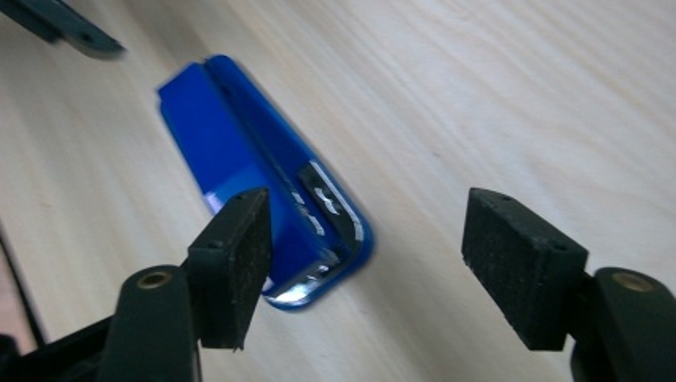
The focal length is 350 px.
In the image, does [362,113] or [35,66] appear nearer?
[362,113]

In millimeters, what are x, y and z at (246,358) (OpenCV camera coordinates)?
(-42, 77, 158)

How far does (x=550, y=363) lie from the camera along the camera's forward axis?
13.8 cm

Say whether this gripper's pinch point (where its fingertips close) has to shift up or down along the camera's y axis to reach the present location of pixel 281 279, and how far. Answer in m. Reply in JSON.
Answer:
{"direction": "down", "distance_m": 0.028}

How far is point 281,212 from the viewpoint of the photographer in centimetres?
14.0

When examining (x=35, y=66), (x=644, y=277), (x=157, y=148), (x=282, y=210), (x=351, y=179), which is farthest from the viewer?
(x=35, y=66)

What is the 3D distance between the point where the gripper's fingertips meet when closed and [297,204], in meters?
0.042

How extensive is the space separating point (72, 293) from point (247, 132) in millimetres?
128

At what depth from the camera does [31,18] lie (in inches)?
4.75

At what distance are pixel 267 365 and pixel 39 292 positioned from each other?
13.2 centimetres

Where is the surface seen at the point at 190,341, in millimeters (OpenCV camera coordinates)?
(-22, 23, 52)

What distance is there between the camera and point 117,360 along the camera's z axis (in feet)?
0.159

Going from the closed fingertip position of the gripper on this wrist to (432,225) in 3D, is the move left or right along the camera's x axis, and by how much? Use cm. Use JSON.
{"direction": "right", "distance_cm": 3.4}

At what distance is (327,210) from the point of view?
0.494ft

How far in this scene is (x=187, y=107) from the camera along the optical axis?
0.161 metres

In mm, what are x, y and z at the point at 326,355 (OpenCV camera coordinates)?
(-5, 73, 153)

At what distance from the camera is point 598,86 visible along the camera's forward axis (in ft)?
0.520

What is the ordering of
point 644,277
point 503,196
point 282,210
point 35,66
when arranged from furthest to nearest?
1. point 35,66
2. point 282,210
3. point 503,196
4. point 644,277

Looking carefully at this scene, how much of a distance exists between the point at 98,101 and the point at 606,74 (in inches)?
10.61

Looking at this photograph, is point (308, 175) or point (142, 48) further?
point (142, 48)

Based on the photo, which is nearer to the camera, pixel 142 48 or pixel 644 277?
pixel 644 277

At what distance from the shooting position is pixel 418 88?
172 millimetres

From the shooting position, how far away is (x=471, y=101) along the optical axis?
0.547ft

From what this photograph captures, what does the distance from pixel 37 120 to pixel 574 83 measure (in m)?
0.296

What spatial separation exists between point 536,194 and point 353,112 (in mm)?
93

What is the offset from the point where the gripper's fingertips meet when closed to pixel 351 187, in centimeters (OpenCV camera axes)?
(-0.2, -0.8, 5.5)

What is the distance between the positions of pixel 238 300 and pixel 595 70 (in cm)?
18.4
